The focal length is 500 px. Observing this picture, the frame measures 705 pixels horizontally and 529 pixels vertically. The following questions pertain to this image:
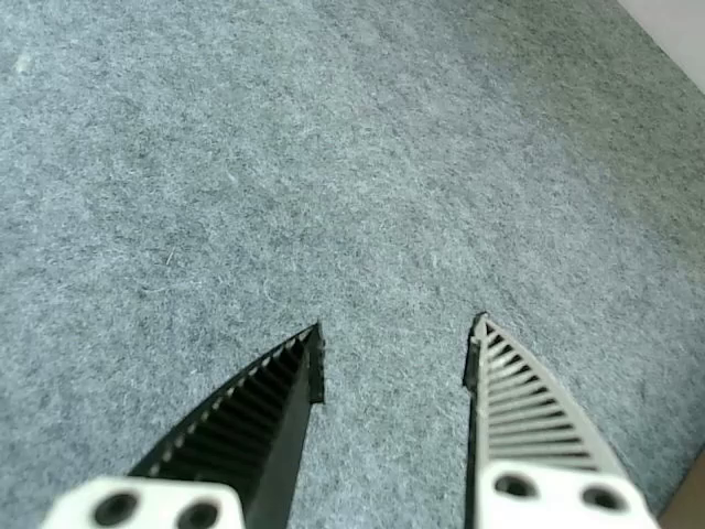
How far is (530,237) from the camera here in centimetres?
27.5

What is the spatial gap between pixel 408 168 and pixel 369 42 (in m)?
0.097

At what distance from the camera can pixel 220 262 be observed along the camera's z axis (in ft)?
0.710

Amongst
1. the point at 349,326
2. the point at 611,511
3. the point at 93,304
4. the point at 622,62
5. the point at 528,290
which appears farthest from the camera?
the point at 622,62

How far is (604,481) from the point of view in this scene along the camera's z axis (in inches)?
3.18

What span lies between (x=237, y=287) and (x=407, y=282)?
8.0 centimetres

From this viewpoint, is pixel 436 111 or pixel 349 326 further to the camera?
pixel 436 111

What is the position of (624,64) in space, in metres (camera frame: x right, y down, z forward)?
(0.209, -0.155, 0.384)

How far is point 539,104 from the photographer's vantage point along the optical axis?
33.2cm

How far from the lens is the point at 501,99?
324 mm

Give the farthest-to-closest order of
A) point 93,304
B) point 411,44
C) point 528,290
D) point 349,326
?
point 411,44 > point 528,290 > point 349,326 > point 93,304

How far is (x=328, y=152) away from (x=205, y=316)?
0.111m

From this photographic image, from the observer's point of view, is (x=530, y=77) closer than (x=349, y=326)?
No

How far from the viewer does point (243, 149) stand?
9.77 inches

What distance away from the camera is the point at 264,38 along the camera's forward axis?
0.947ft

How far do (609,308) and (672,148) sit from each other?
0.161 metres

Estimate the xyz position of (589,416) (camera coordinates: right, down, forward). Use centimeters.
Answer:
(11.1, 7.0, 23.3)

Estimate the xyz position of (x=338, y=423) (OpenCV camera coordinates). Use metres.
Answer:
(-0.005, 0.063, 0.199)

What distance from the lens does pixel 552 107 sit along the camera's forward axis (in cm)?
33.5

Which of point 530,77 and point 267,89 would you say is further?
point 530,77

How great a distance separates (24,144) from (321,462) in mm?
184

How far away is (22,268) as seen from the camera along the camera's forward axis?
0.631 feet
